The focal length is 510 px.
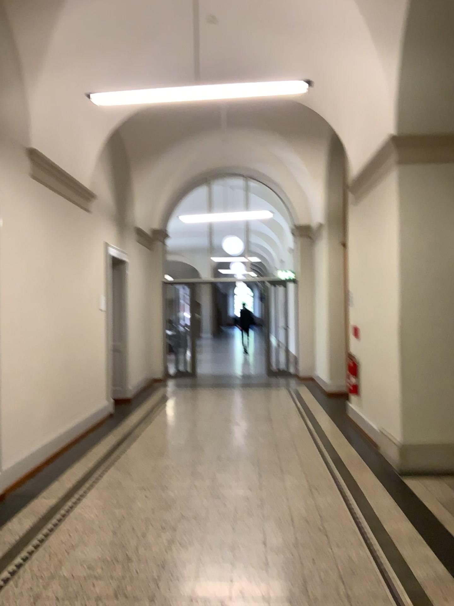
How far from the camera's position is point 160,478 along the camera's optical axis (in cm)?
445

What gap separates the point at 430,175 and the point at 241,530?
11.4 feet

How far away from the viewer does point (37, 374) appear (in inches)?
190

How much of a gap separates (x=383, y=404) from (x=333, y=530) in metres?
1.88

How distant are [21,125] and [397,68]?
3458 millimetres

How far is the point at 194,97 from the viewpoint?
11.2ft

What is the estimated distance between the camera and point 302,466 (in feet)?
15.6

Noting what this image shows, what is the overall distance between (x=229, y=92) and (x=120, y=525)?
9.96ft

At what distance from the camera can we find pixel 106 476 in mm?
4477

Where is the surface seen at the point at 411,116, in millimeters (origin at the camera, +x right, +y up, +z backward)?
(1662, 1676, -4594)

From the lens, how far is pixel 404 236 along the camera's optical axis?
459 centimetres

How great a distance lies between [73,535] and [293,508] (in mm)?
1563

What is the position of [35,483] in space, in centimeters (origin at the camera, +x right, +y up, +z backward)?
(-162, -153, -427)

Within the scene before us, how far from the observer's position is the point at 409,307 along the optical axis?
459cm

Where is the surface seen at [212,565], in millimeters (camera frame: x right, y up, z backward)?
(-87, -1520, -2918)

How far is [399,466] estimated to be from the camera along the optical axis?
14.9ft

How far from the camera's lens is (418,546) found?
312 centimetres
